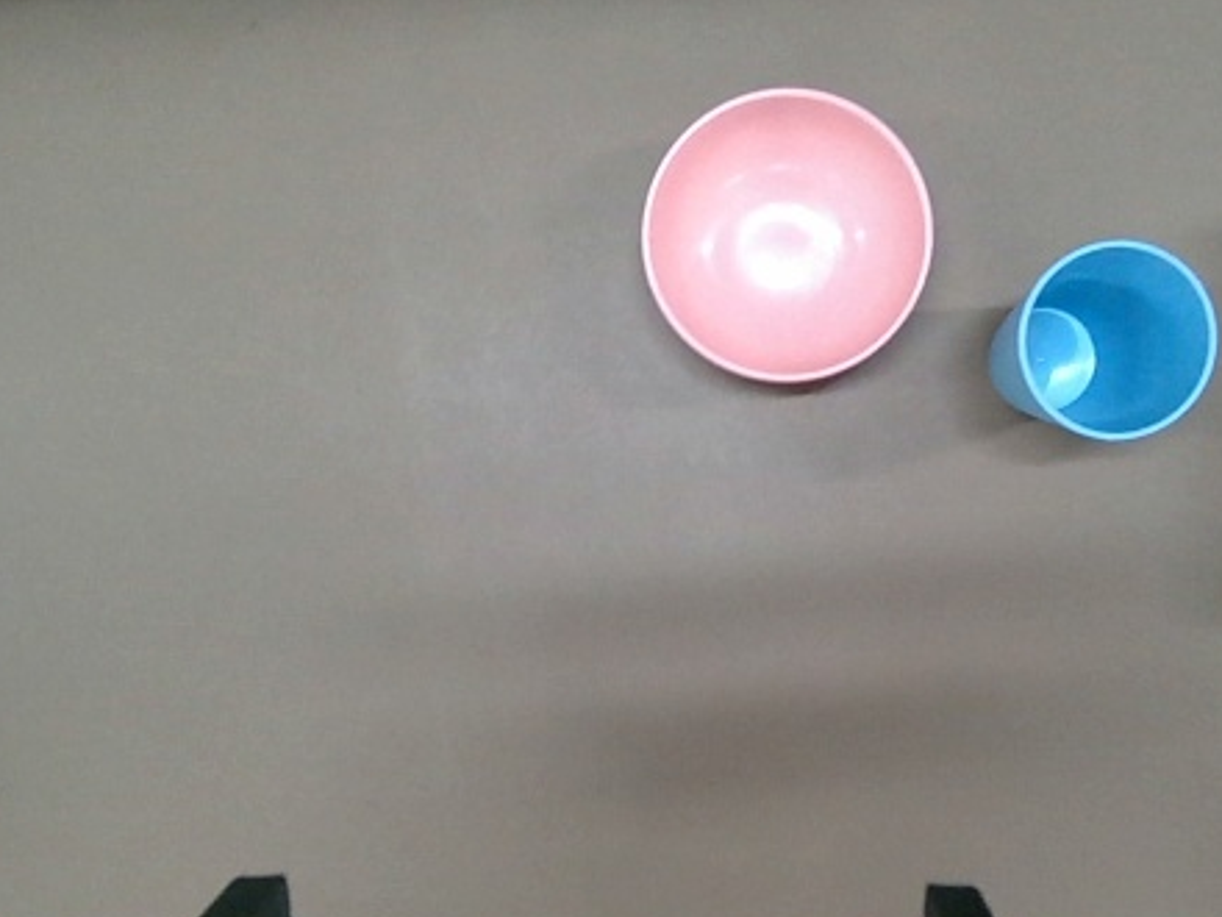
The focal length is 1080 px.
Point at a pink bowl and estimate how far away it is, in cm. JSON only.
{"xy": [787, 218], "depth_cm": 54.1}
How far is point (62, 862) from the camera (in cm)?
58.7
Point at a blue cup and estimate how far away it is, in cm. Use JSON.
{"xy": [1103, 357], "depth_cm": 54.0}
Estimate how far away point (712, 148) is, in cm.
51.9
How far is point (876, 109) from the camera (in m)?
0.55
